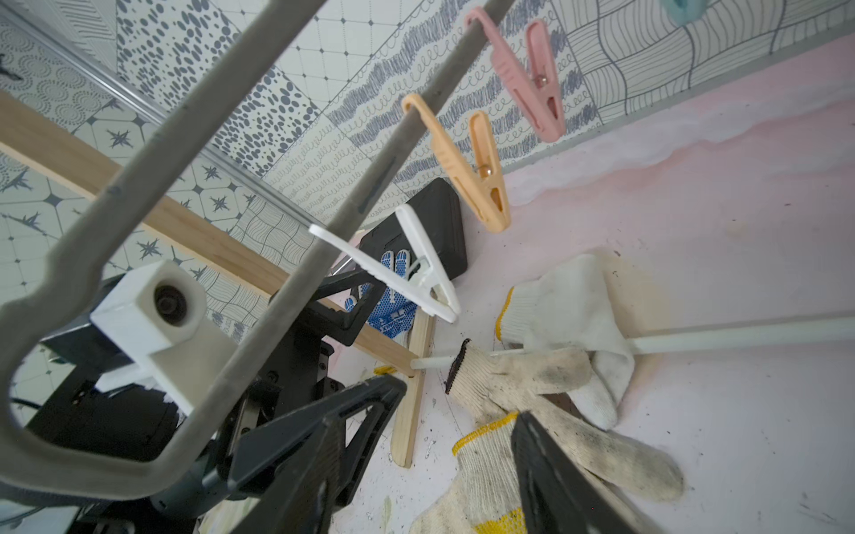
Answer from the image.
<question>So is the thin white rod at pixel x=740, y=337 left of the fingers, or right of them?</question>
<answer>Right, I think.</answer>
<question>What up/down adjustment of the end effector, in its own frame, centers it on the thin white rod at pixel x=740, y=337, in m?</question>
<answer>You'd move 0.059 m down.</answer>
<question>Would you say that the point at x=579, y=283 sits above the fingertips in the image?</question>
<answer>Yes.</answer>
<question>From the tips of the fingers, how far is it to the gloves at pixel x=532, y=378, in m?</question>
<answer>roughly 0.215 m</answer>
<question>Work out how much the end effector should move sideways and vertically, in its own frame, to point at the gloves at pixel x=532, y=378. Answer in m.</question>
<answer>Move 0.100 m right and 0.127 m down.</answer>
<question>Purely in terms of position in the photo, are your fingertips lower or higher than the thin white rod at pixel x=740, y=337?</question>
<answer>In the photo, the fingertips appear lower than the thin white rod at pixel x=740, y=337.</answer>
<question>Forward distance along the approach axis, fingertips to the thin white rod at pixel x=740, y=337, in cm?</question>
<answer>11.4 cm from the fingertips.</answer>
